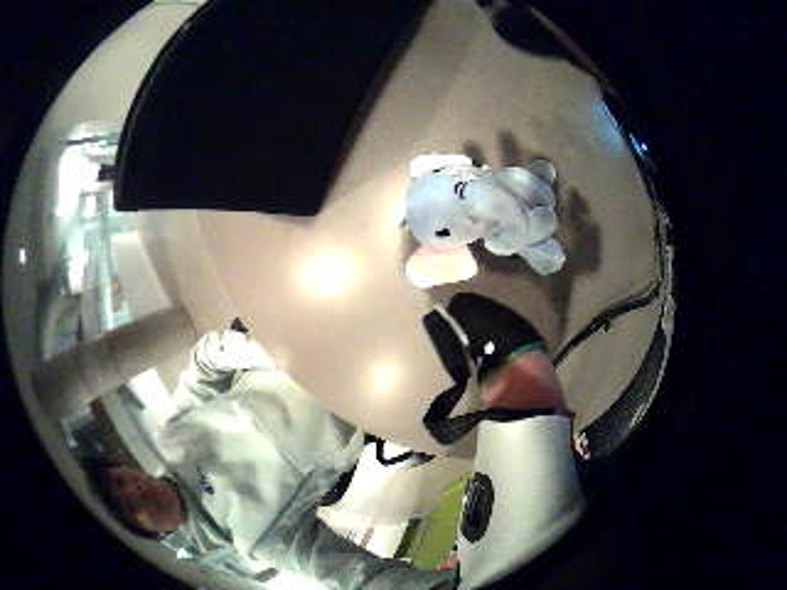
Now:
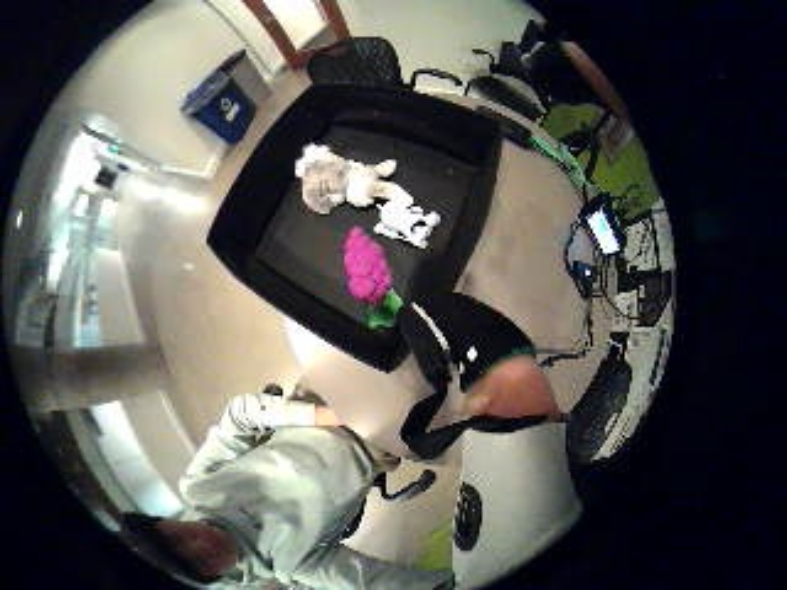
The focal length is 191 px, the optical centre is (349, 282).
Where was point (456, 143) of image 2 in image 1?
out of view
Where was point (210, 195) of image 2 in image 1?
hidden
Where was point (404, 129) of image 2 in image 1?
out of view
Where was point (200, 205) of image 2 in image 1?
hidden
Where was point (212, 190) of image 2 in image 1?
hidden
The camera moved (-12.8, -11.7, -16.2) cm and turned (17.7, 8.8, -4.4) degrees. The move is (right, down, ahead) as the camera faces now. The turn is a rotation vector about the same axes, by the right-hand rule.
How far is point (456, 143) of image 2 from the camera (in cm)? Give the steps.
Same point in image 1: out of view, so can't triangulate
Depth by eye ≈ 27.1 cm
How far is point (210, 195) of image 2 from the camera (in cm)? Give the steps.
Same point in image 1: hidden, so can't triangulate
Depth by eye ≈ 153.7 cm
